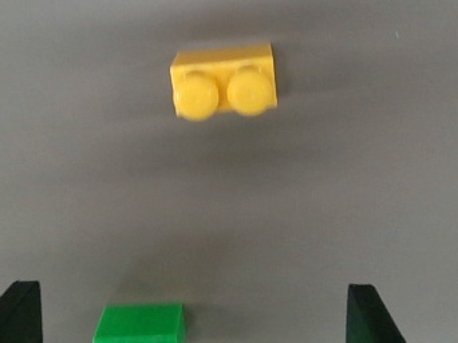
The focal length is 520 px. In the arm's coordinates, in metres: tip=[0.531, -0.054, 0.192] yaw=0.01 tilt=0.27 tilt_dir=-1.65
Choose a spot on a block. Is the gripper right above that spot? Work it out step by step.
Block: at (232, 79)
Spot straight below the gripper: (217, 112)
Gap right in the image ≈ 0.009 m
Gap up in the image ≈ 0.021 m
Image right, in the arm's axes = (cos(yaw), sin(yaw)) = (cos(0.01), sin(0.01)) = (1.000, 0.010)
Image up, in the arm's axes = (-sin(yaw), cos(yaw)) = (-0.010, 1.000)
Move = gap right * image right + gap up * image up = 0.009 * (1.000, 0.010) + 0.021 * (-0.010, 1.000) = (0.009, 0.021) m
New position = tip + move = (0.531, -0.054) + (0.009, 0.021) = (0.540, -0.033) m
Length of the move = sqrt(0.009^2 + 0.021^2) = 0.023 m
Lined up (within 0.02 m)? 0.023 >= 0.02, so no
